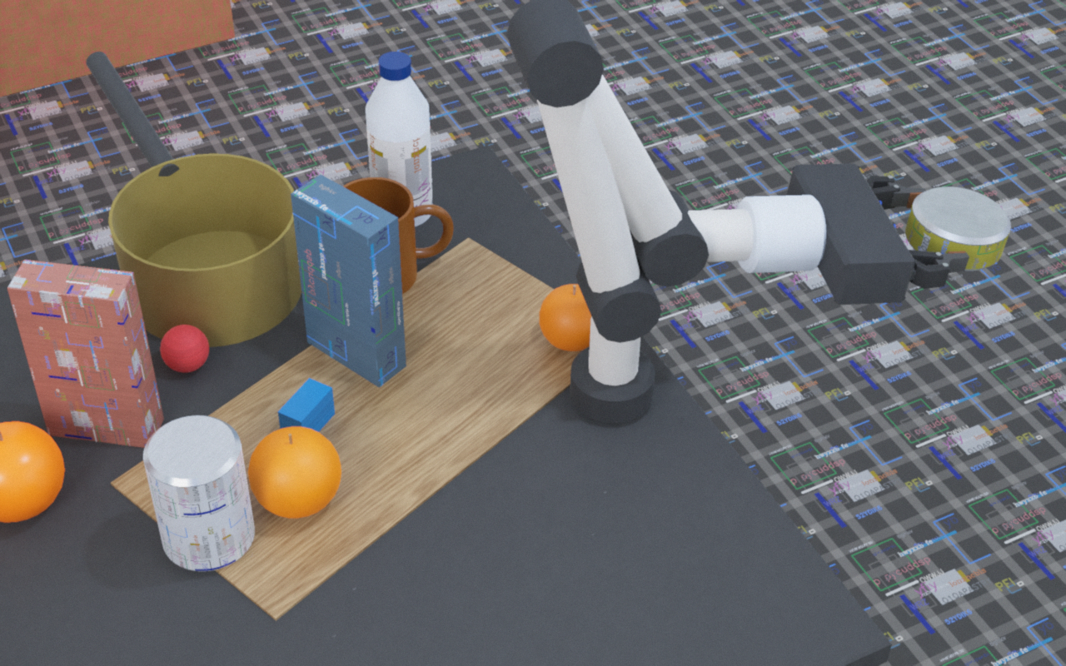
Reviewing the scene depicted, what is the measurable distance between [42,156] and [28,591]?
2029 mm

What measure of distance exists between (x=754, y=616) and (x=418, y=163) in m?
0.562

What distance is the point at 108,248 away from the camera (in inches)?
115.83

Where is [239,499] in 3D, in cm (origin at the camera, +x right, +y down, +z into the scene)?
(-22.9, 12.9, 125.2)

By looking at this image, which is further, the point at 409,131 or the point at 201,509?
the point at 409,131

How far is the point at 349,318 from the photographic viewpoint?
140.4cm

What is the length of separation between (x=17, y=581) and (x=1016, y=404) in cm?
186.3

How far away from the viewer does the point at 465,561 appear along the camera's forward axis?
1.298m

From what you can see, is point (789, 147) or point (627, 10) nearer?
point (789, 147)

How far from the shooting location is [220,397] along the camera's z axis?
142.8cm

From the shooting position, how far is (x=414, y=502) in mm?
1339

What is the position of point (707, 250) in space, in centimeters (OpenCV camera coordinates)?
(14.4, -6.8, 132.4)

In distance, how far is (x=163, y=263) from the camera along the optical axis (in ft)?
5.093

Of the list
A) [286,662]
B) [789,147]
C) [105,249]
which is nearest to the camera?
[286,662]

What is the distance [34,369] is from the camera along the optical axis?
52.54 inches

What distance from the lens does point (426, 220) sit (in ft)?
5.289

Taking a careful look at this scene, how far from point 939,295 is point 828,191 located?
1.572 metres

